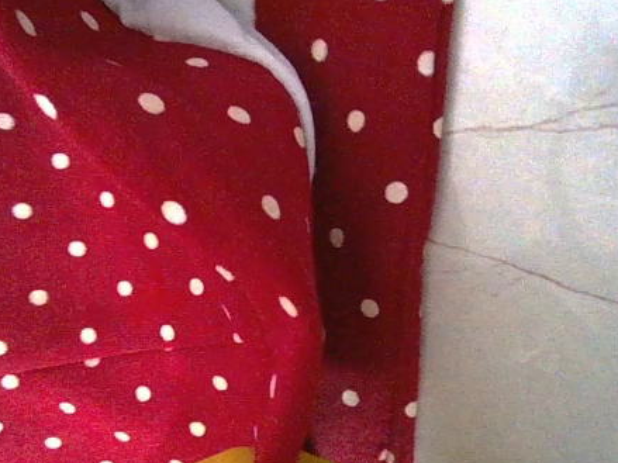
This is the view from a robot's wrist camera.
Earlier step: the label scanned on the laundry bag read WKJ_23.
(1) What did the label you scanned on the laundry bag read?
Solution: The label on the laundry bag read WKJ_23.
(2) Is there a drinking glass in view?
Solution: No
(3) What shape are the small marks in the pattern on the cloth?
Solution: Round dots
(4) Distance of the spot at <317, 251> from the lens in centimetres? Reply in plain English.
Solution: Along the camera's viewing axis, the spot at <317, 251> is 9 centimeters out.
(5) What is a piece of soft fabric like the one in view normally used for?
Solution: Making clothes or covering things
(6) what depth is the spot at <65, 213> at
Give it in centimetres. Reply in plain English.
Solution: Seen from the camera, the spot at <65, 213> lies at a depth of 10 centimeters.
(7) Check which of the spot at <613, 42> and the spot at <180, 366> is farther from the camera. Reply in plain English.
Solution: Depth comparison of the spot at <613, 42> and the spot at <180, 366>: the farther is the spot at <180, 366>.
